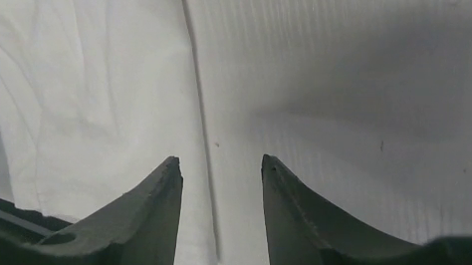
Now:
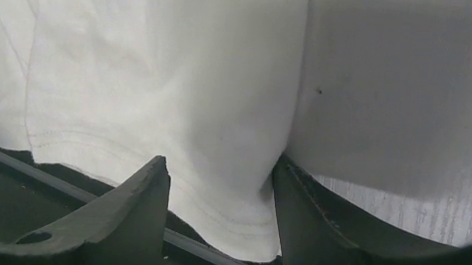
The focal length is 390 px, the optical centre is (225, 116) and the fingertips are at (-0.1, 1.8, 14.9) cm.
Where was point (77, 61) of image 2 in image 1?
[69, 137]
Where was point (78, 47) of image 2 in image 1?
[69, 127]
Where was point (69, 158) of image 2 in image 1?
[67, 210]
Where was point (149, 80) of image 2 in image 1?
[117, 146]
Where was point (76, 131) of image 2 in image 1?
[70, 188]
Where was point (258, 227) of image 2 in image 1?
[196, 248]
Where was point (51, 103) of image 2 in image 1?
[53, 168]
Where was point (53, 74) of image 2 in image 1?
[54, 147]
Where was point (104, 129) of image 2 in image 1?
[89, 185]
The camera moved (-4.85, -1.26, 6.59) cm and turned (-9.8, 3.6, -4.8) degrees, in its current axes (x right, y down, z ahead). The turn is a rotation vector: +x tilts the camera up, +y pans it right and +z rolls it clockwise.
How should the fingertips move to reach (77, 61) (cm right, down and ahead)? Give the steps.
Same point in image 1: (69, 137)
Lens distortion: small
With the camera's turn undone = (69, 137) rotated by (9.8, -3.6, 4.8) degrees = (40, 55)
Disparity in x = 40 - 77 = -37 px
Pixels from centre = 40 - 225 = -185 px
Depth = (focal length * move right - pixels from centre * move ahead) / disparity = (390 * (-4.85) - (-185) * 6.59) / (-37) = (-1891.5 - (-1219.15)) / (-37) = -672.35 / (-37) = 18.2 cm
Right of the camera = (x - centre x) * depth / focal length = (77 - 225) * 18.2 / 390 = -6.9 cm
Down from the camera = (y - centre y) * depth / focal length = (61 - 116) * 18.2 / 390 = -2.6 cm
From the fingertips = (right, down, depth) - fingertips = (-6.9, -2.6, 18.2) - (-0.1, 1.8, 14.9) = (-6.8, -4.4, 3.3) cm
Between the fingers? no
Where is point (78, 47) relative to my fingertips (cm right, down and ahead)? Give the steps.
Same point in image 1: (69, 127)
Lens distortion: small
With the camera's turn undone = (69, 127) rotated by (9.8, -3.6, 4.8) degrees = (40, 45)
Disparity in x = 40 - 78 = -38 px
Pixels from centre = 40 - 225 = -185 px
Depth = (focal length * move right - pixels from centre * move ahead) / disparity = (390 * (-4.85) - (-185) * 6.59) / (-38) = (-1891.5 - (-1219.15)) / (-38) = -672.35 / (-38) = 17.7 cm
Right of the camera = (x - centre x) * depth / focal length = (78 - 225) * 17.7 / 390 = -6.7 cm
Down from the camera = (y - centre y) * depth / focal length = (47 - 116) * 17.7 / 390 = -3.1 cm
From the fingertips = (right, down, depth) - fingertips = (-6.7, -3.1, 17.7) - (-0.1, 1.8, 14.9) = (-6.6, -4.9, 2.8) cm
Between the fingers? no
